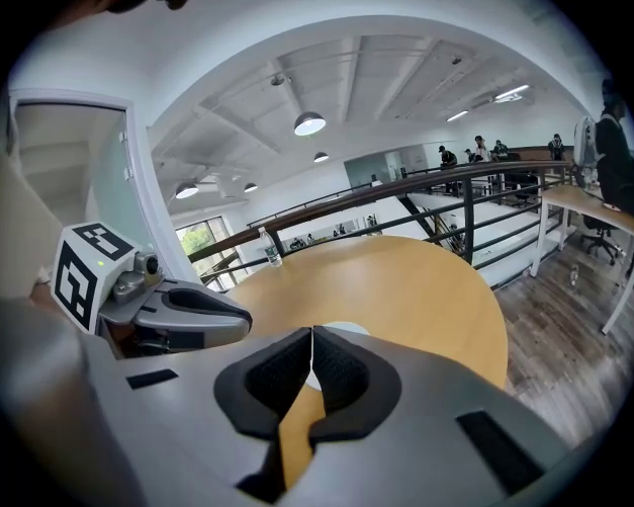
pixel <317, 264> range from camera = 687 millimeters.
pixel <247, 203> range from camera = 6120 millimeters.
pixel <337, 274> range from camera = 552 millimeters.
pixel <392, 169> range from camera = 5609 millimeters.
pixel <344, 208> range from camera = 857 millimeters.
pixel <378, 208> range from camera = 4864 millimeters.
